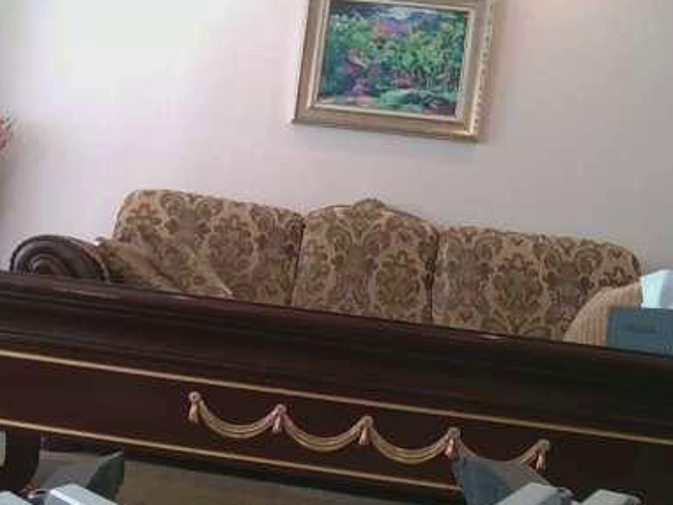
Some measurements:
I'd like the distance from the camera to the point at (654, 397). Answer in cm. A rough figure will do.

~86 cm

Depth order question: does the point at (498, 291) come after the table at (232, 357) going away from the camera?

yes

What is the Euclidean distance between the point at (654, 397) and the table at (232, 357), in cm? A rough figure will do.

~51 cm

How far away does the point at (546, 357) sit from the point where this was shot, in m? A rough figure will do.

~0.84 m

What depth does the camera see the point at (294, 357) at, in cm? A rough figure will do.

~85 cm

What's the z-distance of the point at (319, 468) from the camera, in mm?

~837 mm

